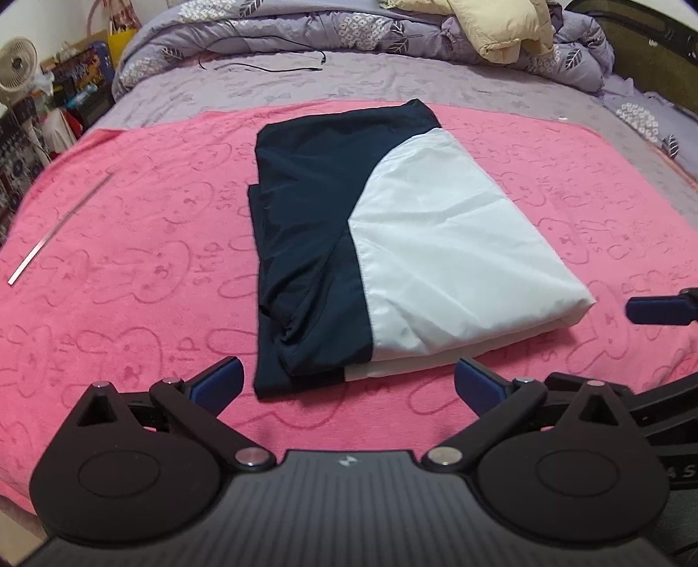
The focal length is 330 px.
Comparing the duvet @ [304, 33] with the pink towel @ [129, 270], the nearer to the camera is the pink towel.
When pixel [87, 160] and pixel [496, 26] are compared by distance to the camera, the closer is pixel [87, 160].
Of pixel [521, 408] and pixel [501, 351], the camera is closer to pixel [521, 408].
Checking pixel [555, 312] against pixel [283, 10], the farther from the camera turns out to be pixel [283, 10].
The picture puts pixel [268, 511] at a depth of 0.045 meters.
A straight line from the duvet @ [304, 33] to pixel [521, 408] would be 1.060 meters long.
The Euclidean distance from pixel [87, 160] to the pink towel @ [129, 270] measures 0.368 meters.
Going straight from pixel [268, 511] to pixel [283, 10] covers 1.115 meters.
